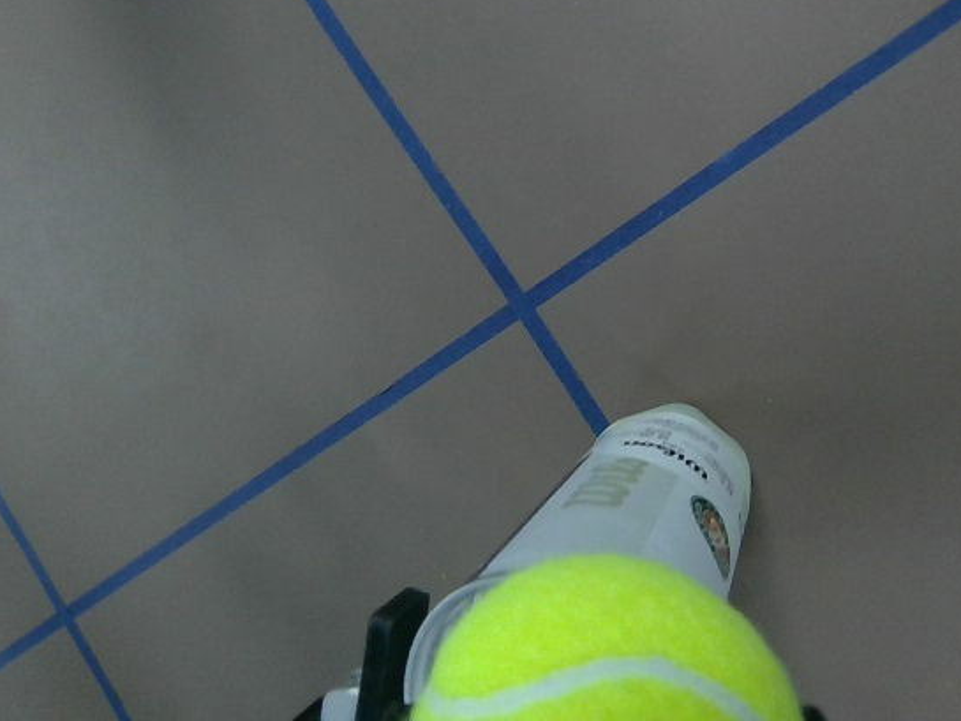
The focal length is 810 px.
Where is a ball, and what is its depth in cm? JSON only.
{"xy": [596, 637], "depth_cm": 12.5}
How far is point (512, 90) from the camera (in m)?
0.405
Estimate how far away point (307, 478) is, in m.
0.472
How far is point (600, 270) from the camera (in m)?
0.402
